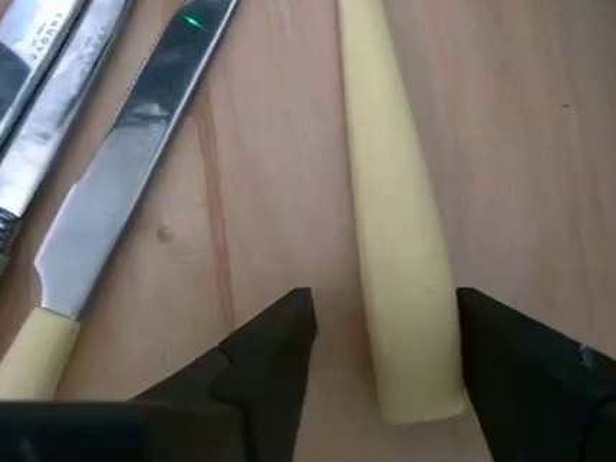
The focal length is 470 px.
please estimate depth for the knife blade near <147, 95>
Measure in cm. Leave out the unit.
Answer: 10.4
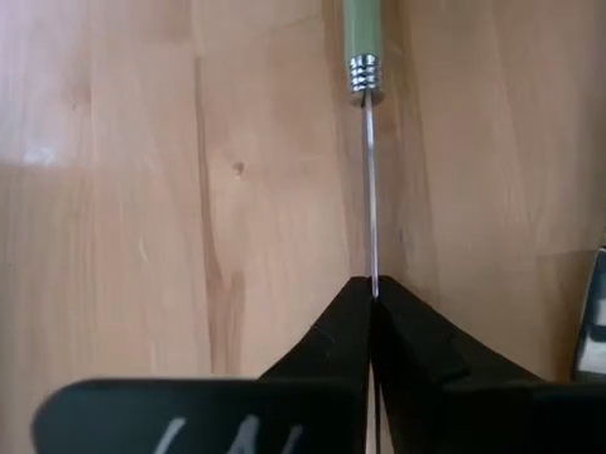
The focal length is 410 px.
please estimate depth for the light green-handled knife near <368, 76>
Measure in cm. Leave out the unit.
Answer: 9.7
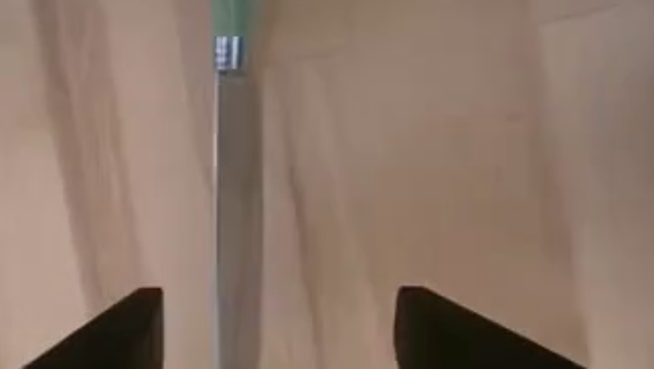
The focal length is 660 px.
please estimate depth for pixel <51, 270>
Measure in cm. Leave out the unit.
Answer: 19.9
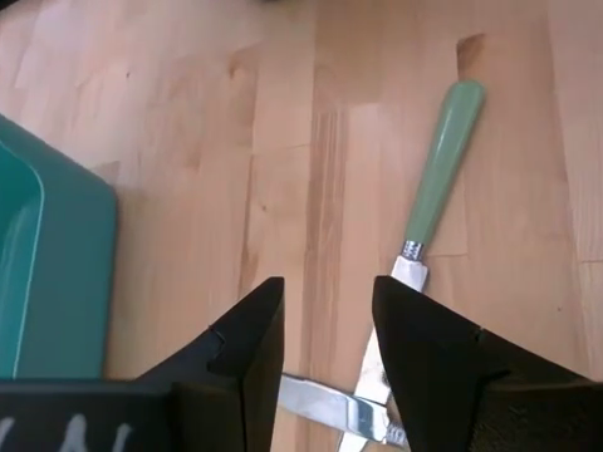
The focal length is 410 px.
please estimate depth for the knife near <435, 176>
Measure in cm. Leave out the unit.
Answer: 23.1
